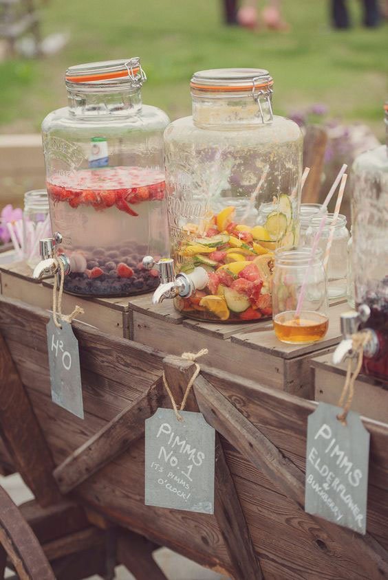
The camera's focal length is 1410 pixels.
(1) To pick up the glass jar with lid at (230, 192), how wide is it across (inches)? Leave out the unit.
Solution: 7.3
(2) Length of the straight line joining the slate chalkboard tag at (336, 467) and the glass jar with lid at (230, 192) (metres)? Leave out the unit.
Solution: 0.465
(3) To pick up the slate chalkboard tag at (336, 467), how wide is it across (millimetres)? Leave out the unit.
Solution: 76
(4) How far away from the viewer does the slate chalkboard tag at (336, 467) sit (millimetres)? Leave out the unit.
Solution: 1717
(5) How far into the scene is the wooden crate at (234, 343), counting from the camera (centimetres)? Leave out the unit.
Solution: 191.2
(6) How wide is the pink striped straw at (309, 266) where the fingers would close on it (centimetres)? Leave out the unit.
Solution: 0.5
